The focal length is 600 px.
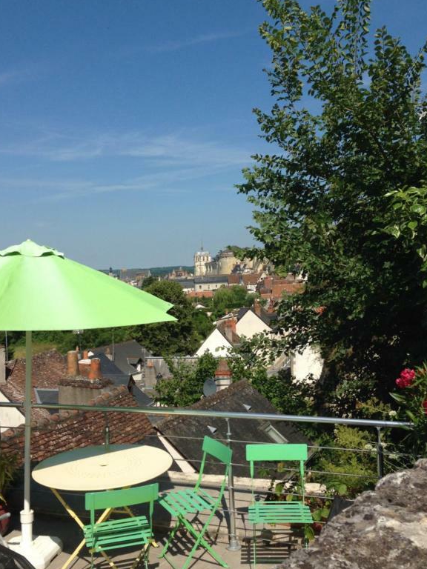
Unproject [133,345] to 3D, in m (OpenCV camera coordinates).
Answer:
(-7.81, 6.00, 58.50)

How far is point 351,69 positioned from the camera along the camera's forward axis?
865cm

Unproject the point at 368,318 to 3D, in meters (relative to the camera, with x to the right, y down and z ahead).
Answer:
(2.10, 0.46, 8.12)

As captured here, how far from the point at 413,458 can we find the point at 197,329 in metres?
72.0

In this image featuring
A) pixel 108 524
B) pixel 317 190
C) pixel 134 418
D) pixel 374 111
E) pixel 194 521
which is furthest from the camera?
pixel 134 418

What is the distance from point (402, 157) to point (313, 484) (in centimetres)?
469

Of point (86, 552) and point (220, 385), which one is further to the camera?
point (220, 385)

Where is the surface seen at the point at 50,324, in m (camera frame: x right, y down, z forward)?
(-1.03, 0.26, 3.77)

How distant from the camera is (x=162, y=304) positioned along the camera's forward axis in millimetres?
4820

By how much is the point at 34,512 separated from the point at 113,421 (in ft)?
18.2

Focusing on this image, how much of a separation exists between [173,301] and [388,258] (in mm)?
56213

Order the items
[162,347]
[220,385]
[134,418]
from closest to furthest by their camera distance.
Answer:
1. [134,418]
2. [220,385]
3. [162,347]

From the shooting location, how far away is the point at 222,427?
17890 mm

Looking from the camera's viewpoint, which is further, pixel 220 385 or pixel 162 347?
pixel 162 347

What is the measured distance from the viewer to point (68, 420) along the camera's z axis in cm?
901

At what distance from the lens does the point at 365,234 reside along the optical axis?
25.3 ft

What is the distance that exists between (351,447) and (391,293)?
2.41m

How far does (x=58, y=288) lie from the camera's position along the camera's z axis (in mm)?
4150

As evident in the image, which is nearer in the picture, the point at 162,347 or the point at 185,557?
the point at 185,557

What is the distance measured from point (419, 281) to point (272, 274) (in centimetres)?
272

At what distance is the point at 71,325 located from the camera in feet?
12.3

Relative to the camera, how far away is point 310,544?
1485 mm

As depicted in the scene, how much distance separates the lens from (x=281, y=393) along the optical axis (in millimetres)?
13404
